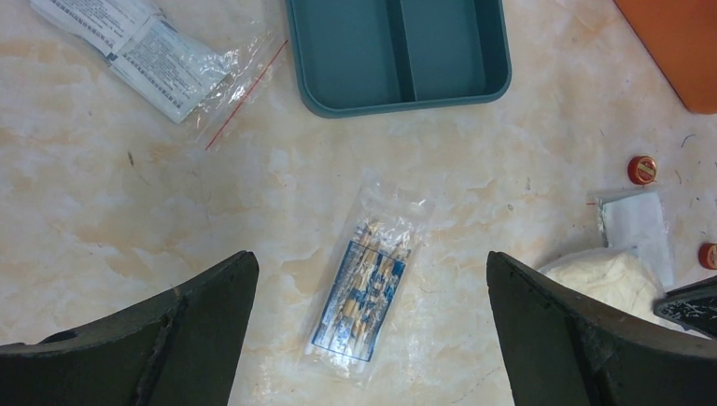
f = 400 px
Between point [168, 92] and point [687, 146], the one that lies farther from the camera is point [687, 146].
Subtracting the depth of point [52, 270] from that of point [698, 13] gives 66 mm.
Between the medicine kit at [695, 43] and point [611, 355], the one that comes first in depth is point [611, 355].
From the viewpoint of this photo, point [554, 191] is 333 mm away.
The direct distance between the medicine kit at [695, 43] and point [687, 146] works out to 101 mm.
From the viewpoint of this photo, point [164, 57] is 247 mm away.
